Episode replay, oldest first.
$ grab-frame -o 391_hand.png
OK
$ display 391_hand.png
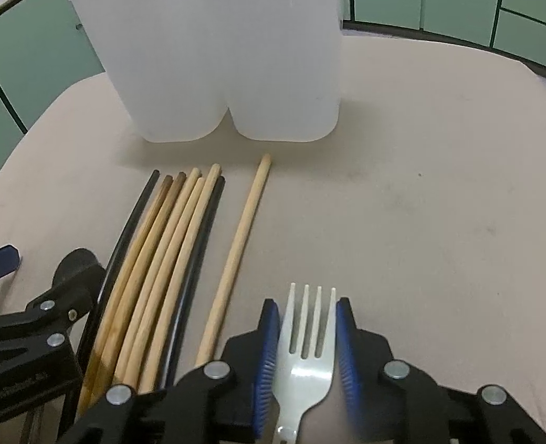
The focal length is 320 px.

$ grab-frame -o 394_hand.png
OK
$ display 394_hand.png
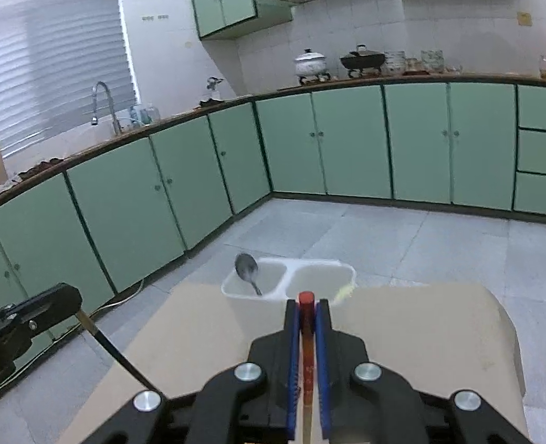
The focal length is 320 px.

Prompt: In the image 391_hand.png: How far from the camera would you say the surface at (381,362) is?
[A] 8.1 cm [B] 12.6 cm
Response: [A]

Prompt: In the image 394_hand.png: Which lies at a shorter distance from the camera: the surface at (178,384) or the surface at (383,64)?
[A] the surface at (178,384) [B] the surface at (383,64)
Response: [A]

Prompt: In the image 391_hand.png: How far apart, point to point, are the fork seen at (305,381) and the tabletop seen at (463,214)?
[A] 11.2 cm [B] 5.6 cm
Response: [A]

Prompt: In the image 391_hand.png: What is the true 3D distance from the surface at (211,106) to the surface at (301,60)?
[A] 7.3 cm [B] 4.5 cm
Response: [A]

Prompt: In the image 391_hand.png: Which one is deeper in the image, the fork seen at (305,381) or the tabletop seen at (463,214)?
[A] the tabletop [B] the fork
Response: [A]

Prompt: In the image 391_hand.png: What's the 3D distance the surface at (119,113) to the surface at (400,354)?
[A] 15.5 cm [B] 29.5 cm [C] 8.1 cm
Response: [B]

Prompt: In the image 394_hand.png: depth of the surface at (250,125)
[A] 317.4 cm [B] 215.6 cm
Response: [B]

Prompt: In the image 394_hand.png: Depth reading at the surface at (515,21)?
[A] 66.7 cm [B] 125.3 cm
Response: [B]

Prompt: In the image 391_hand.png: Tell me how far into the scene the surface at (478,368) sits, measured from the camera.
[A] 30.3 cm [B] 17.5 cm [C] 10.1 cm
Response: [C]

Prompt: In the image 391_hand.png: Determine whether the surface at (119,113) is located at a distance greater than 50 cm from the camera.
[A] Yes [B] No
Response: [B]

